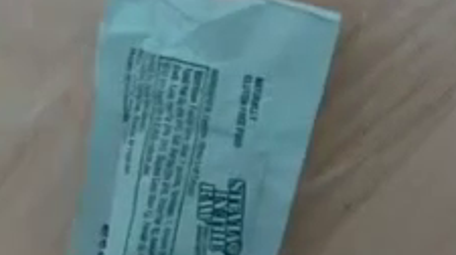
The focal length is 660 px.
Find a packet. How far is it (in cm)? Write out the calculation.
Pixel: (211, 61)
Opposite edges: (91, 145), (294, 191)
Apparent size = √((294 - 91)² + (191 - 145)²) = 208 px
Physical size ≈ 3.1 cm
Depth = focal length × physical size / apparent size = 660 × 3.1 / 208 = 9.8 cm
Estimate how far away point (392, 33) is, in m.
0.092
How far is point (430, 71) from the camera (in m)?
0.093
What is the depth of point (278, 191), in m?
0.097
